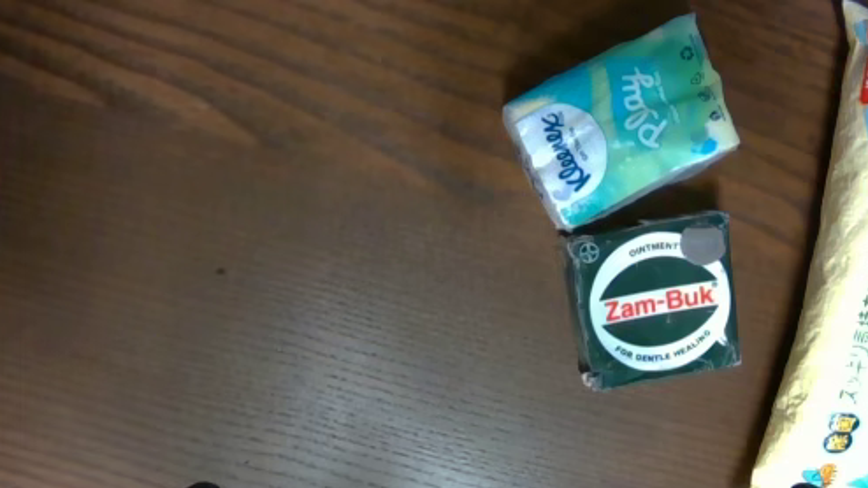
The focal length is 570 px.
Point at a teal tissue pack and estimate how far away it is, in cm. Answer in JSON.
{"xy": [621, 125], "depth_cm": 20.3}
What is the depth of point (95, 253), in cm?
23.7
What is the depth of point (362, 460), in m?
0.259
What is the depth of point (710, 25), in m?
0.228
